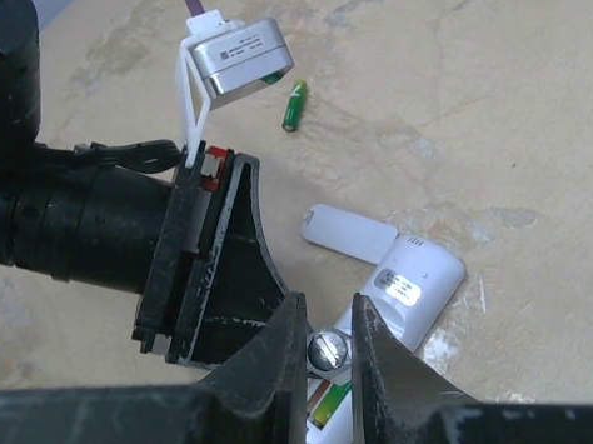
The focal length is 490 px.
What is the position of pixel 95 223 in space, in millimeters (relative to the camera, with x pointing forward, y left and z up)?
(212, 84, -1)

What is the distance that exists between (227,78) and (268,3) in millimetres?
286

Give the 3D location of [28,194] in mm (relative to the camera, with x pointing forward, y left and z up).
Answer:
(207, 108, 11)

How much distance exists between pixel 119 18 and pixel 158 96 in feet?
0.493

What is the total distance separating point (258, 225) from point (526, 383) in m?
0.155

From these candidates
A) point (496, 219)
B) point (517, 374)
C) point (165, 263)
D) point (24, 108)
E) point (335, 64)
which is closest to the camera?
point (24, 108)

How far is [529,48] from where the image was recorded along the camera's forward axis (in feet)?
1.091

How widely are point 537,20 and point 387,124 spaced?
0.130 metres

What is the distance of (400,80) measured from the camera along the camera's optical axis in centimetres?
36.1

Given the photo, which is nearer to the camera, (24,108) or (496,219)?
(24,108)

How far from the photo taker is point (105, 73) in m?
0.505

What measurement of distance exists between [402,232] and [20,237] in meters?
0.201

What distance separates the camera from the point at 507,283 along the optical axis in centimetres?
26.3

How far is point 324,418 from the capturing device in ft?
0.810

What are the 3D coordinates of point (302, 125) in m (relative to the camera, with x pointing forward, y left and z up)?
(0.375, -0.005, 0.072)

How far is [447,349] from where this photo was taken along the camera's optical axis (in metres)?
0.259

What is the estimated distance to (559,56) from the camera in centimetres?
32.1

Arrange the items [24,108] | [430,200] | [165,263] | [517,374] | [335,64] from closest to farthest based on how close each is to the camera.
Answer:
[24,108]
[165,263]
[517,374]
[430,200]
[335,64]

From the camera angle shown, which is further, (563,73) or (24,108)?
(563,73)

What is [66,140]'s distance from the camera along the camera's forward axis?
18.69 inches

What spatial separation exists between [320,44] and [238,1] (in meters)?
0.121

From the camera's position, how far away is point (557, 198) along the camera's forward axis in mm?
275

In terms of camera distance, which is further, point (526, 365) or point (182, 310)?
point (526, 365)
